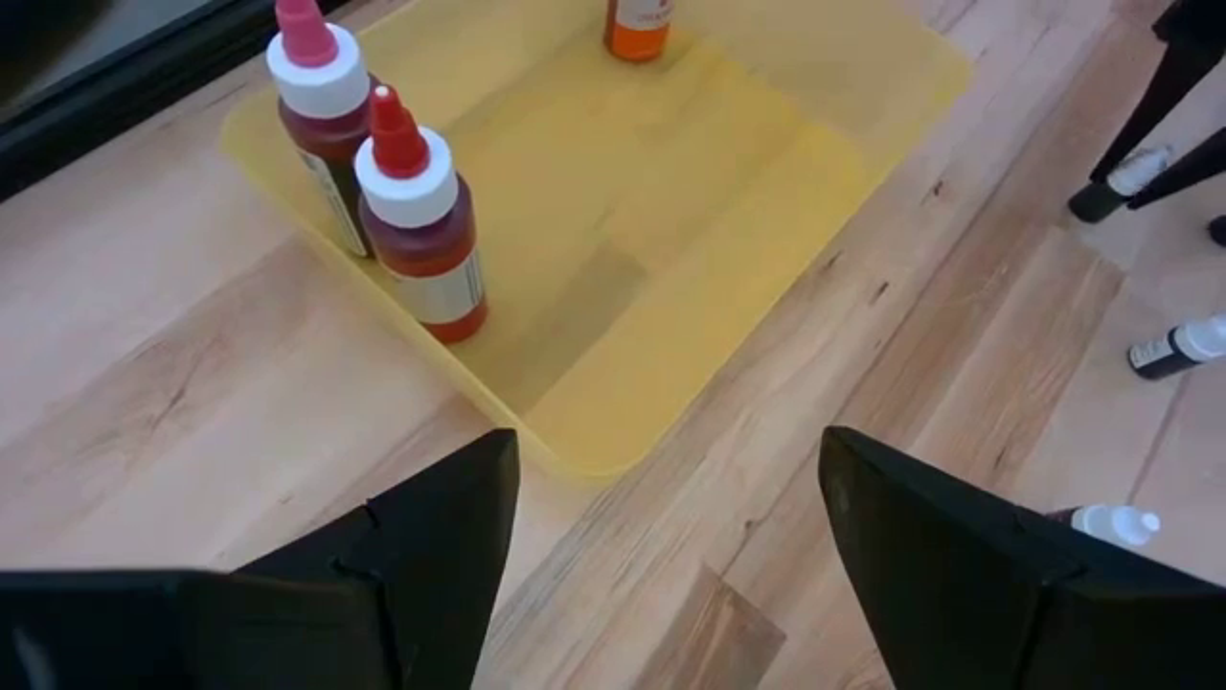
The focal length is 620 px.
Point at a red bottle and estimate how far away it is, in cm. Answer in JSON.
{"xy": [317, 66], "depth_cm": 18.2}
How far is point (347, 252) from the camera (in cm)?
26.7
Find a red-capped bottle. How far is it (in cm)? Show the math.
Location: (414, 207)
Opposite edges: (363, 221), (471, 205)
Size in pixels = √((471 - 363)² + (221 - 205)²) = 109 px
Real size ≈ 3.2 cm
Distance from the camera = focal length × real size / size in pixels = 620 × 3.2 / 109 = 18.2 cm
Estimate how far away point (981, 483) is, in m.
0.264
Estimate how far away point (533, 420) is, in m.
0.250
